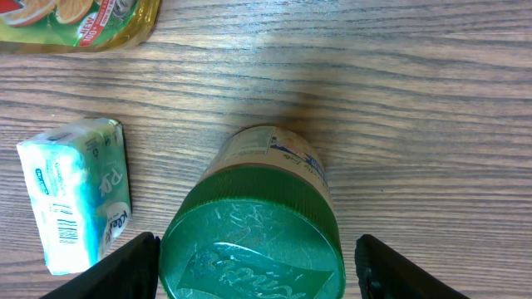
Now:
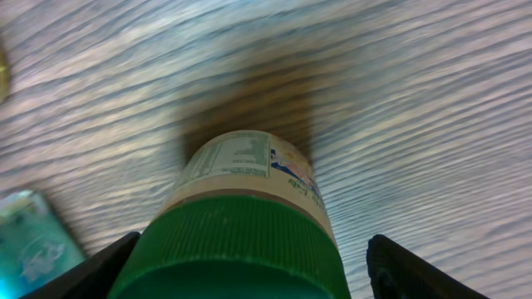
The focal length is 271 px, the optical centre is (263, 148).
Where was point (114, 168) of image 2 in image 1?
[194, 130]
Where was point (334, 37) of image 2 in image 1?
[411, 105]
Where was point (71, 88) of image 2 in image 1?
[196, 57]
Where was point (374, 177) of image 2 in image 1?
[391, 217]
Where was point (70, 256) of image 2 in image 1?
[123, 186]
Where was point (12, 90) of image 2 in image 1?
[149, 40]
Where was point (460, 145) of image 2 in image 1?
[463, 219]
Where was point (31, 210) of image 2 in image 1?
[114, 138]
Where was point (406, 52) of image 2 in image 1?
[456, 136]
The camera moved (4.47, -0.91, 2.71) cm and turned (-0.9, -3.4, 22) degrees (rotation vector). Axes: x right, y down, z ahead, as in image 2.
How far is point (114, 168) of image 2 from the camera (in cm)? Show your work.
Match in image 1: (194, 130)
Lens distortion: small
Without the rotation = (194, 130) rotated by (0.9, 3.4, -22) degrees = (208, 150)
Disparity in x = 208 − 114 = 94 px
Pixels from centre = 208 − 263 = -55 px
Depth = (focal length × move right − pixels from centre × move ahead) / disparity = (271 × 4.47 − (-55) × 2.71) / 94 = (1211.37 − (-149.05)) / 94 = 1360.42 / 94 = 14.5 cm
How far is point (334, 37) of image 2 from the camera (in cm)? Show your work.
Match in image 1: (411, 105)
Lens distortion: small
Without the rotation = (411, 105) rotated by (0.9, 3.4, -22) degrees = (404, 42)
Disparity in x = 404 − 334 = 70 px
Pixels from centre = 404 − 263 = 141 px
Depth = (focal length × move right − pixels from centre × move ahead) / disparity = (271 × 4.47 − 141 × 2.71) / 70 = (1211.37 − 382.11) / 70 = 829.26 / 70 = 11.8 cm
